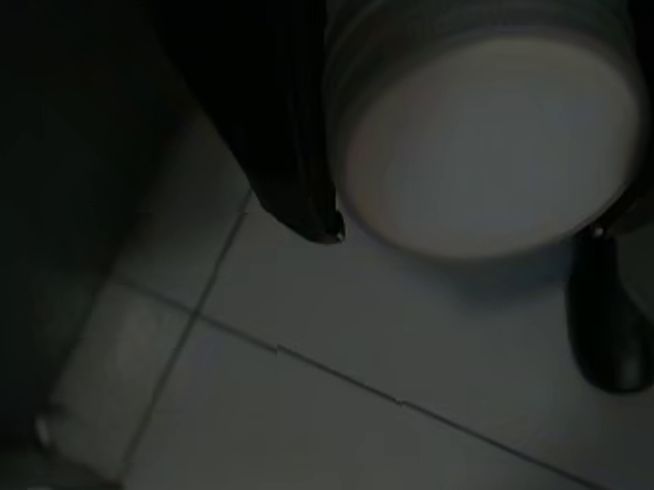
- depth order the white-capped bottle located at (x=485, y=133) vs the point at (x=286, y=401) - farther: the point at (x=286, y=401)
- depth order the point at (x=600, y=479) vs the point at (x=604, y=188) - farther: the point at (x=600, y=479)
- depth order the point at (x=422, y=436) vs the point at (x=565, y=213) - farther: the point at (x=422, y=436)
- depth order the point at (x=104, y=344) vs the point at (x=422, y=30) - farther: the point at (x=104, y=344)
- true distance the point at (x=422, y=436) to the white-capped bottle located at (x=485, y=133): 53.3 cm
